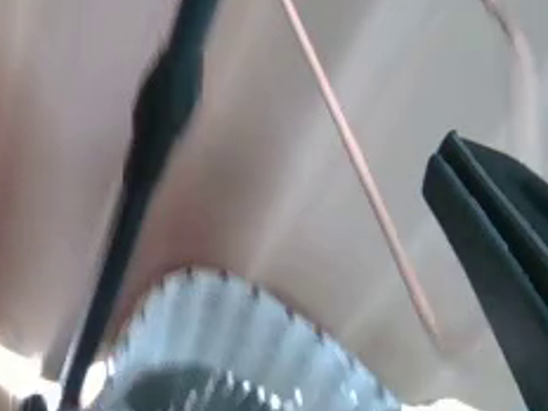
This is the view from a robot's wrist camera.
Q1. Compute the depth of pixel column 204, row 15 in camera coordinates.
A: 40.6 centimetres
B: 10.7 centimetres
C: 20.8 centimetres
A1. A

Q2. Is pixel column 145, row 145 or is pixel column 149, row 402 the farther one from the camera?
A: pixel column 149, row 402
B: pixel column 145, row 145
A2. A

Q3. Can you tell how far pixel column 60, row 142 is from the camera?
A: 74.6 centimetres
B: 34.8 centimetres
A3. A

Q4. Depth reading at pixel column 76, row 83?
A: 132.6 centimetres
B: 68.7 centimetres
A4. B

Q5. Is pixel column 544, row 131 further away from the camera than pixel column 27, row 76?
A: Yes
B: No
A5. A

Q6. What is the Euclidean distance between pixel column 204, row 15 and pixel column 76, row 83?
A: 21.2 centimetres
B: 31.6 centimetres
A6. B

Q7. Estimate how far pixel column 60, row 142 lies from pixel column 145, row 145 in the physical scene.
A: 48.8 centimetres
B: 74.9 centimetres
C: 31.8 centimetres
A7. C

